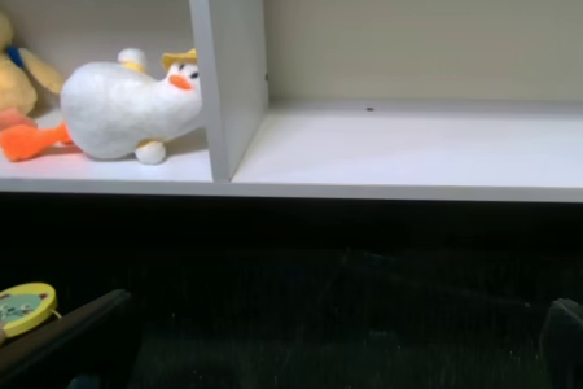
Robot, how far are your fingertips from the rattle drum at 7,314?
12.2 inches
